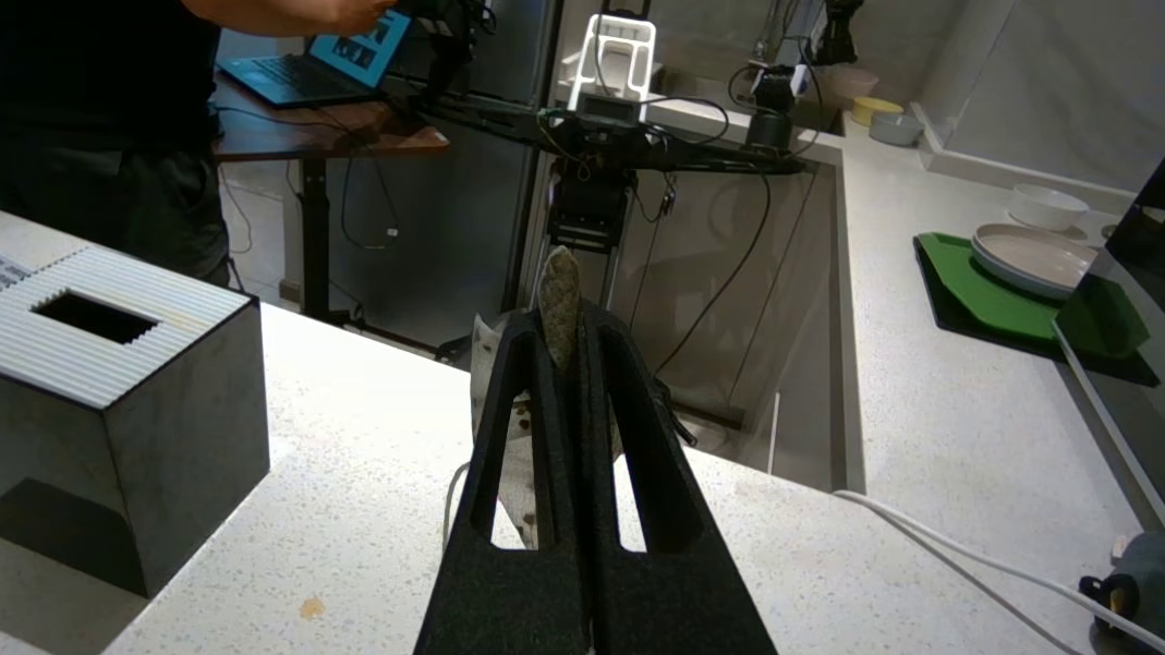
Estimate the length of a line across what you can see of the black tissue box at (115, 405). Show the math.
True span ≈ 20.7 cm
Edges: (49, 266), (189, 559)
Apparent span = √((189 - 49)² + (559 - 266)²) = 325 px
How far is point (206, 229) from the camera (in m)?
1.06
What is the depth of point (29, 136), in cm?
90.4
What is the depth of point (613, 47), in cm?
132.4
